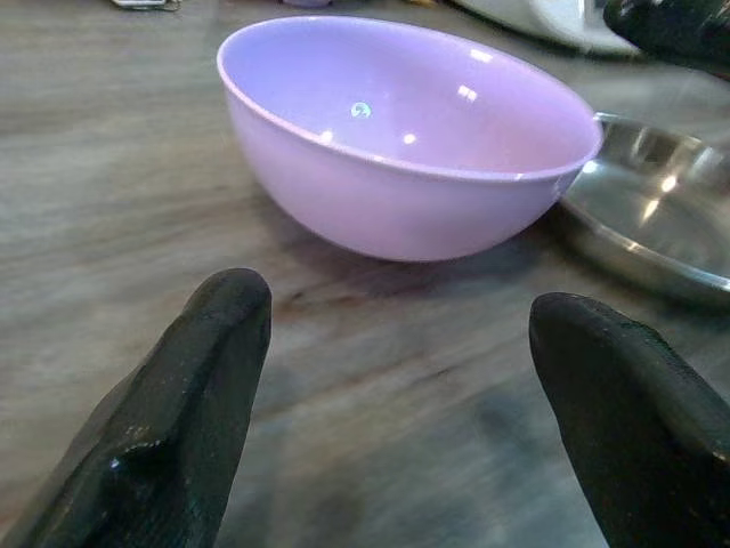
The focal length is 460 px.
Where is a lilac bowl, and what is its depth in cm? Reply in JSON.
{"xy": [412, 143], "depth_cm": 23.2}
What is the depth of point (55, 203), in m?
0.179
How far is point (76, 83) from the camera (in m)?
0.258
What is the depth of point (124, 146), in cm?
21.7
